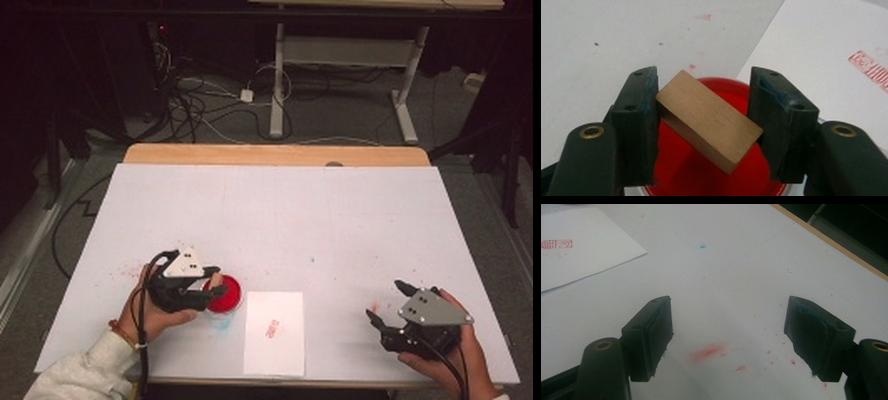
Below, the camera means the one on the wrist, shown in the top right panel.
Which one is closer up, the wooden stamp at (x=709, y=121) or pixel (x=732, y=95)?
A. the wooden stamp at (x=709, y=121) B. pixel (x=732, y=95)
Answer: A
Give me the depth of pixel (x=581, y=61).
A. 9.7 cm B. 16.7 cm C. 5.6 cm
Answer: B
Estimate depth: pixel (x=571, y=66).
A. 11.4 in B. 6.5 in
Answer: B
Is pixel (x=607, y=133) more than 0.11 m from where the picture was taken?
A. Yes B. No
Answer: B
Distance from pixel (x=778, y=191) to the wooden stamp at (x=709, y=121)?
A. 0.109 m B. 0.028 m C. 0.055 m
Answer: C
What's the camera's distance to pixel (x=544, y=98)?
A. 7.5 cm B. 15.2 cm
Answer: B
